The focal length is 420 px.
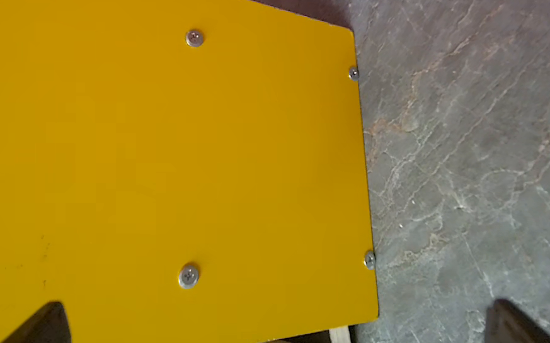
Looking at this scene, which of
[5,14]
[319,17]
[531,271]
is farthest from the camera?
[319,17]

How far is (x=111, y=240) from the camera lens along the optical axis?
0.717 feet

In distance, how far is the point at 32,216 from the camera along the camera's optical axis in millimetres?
200

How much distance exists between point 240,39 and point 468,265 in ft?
0.611

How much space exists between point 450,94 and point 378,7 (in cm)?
9.3

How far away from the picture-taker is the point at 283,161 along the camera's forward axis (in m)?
0.280

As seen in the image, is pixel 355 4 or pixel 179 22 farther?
pixel 355 4

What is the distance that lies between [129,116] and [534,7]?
22.5cm

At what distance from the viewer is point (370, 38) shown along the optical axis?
1.044 feet

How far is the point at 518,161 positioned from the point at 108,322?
219 mm

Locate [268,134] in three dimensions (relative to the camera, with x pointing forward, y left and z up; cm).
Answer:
(27.6, 0.4, 2.4)

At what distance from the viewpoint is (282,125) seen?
0.283m

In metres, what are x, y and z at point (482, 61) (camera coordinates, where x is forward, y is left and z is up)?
(0.243, -0.121, 0.061)

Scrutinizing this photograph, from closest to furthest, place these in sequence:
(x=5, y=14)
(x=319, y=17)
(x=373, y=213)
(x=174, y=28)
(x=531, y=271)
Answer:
(x=5, y=14)
(x=531, y=271)
(x=174, y=28)
(x=373, y=213)
(x=319, y=17)

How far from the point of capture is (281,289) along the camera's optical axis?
269 millimetres

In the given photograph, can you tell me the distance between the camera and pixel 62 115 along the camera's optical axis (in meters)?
0.210

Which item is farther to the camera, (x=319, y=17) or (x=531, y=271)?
(x=319, y=17)

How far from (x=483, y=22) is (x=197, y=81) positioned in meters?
0.173

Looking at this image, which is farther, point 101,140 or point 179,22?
point 179,22

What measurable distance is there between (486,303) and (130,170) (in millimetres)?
202

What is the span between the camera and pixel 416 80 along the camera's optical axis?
0.283m

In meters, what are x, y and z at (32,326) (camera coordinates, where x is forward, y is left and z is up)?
(0.089, 0.048, -0.027)

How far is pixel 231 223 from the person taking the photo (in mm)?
255
